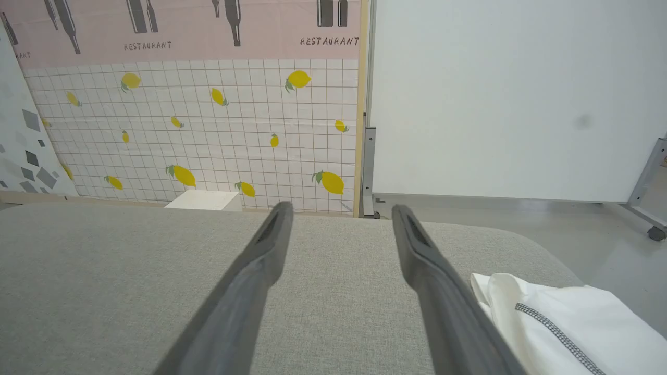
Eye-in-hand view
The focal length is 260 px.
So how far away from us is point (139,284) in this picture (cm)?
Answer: 30.1cm
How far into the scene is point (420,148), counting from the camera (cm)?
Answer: 103.1cm
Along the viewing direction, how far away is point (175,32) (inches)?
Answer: 31.0in
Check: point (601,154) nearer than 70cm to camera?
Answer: Nope
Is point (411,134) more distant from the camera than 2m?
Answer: Nope
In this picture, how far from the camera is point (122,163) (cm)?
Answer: 102.9cm
